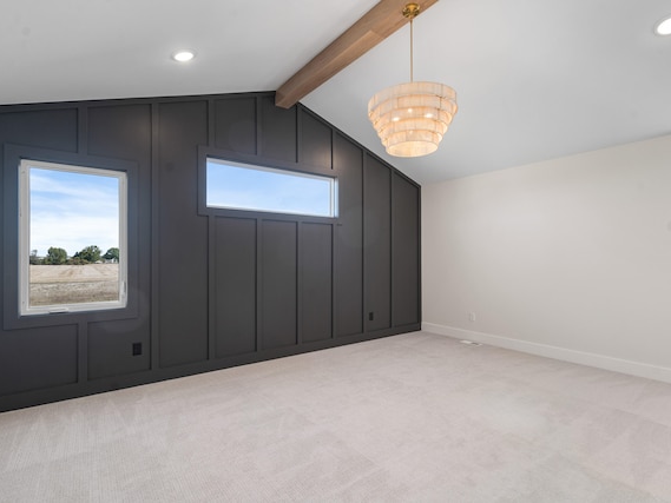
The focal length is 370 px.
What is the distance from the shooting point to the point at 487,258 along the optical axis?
523 centimetres

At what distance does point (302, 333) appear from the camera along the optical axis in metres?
4.72

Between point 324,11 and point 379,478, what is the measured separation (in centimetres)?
325

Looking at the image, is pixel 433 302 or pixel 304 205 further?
pixel 433 302

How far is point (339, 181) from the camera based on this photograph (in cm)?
516

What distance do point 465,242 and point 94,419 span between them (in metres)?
4.87

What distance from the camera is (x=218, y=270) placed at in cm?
407

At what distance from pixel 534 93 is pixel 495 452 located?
10.5 feet

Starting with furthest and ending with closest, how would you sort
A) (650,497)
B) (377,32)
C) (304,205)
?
(304,205) > (377,32) > (650,497)

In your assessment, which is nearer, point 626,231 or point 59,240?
point 59,240

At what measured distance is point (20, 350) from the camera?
301cm

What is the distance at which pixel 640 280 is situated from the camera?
3836mm

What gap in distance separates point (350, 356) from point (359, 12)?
142 inches

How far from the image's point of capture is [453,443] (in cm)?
244

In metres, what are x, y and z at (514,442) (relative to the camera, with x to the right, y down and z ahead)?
(1.19, 1.27, 2.45)

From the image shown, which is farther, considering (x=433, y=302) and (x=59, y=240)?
(x=433, y=302)

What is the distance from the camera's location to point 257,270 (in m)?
4.36

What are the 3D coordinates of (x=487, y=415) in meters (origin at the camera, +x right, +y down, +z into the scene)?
(1.18, 1.27, 2.86)

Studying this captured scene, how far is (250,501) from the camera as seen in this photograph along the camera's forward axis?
1.87 metres

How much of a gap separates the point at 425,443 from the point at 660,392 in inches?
98.9

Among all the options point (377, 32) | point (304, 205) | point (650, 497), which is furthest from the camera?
point (304, 205)

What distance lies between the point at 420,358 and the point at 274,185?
2.78 m

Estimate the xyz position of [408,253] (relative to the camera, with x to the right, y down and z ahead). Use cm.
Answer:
(118, 4, 599)
